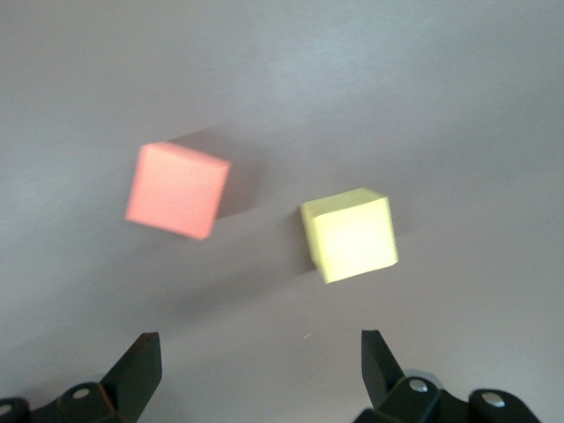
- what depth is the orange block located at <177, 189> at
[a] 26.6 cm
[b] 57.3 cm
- [a] 26.6 cm
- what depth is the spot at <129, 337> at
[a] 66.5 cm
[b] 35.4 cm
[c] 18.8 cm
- [b] 35.4 cm
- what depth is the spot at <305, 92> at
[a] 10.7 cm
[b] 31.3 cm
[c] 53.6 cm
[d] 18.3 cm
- [b] 31.3 cm
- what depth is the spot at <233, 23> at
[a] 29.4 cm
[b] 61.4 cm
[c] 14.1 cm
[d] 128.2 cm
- [a] 29.4 cm
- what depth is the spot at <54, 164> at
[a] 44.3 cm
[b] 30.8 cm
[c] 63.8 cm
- [b] 30.8 cm
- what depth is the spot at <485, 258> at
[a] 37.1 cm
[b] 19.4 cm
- [a] 37.1 cm
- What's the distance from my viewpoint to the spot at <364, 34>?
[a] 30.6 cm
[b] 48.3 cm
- [a] 30.6 cm
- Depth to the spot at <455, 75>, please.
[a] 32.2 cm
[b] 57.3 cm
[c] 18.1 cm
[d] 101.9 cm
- [a] 32.2 cm
